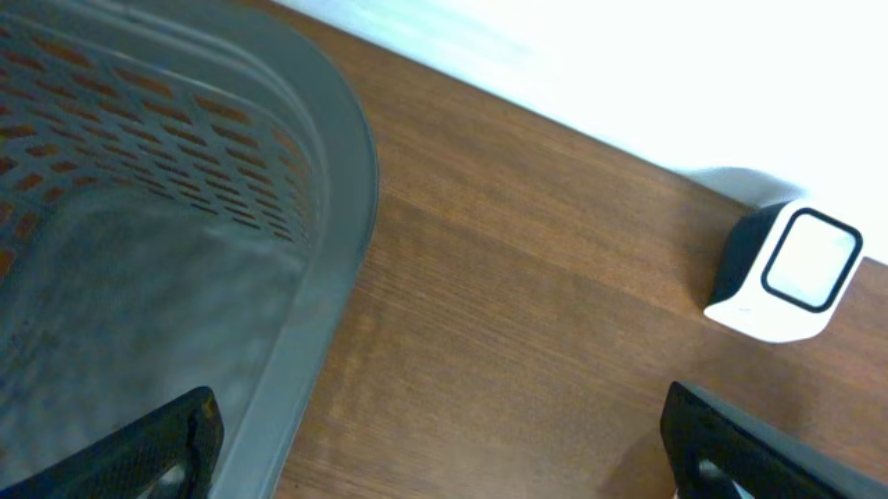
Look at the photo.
Prompt: how far is the basket seen at <333, 165> away from the gripper tips
(in cm) A rough figure will do. Digits only.
Response: 10

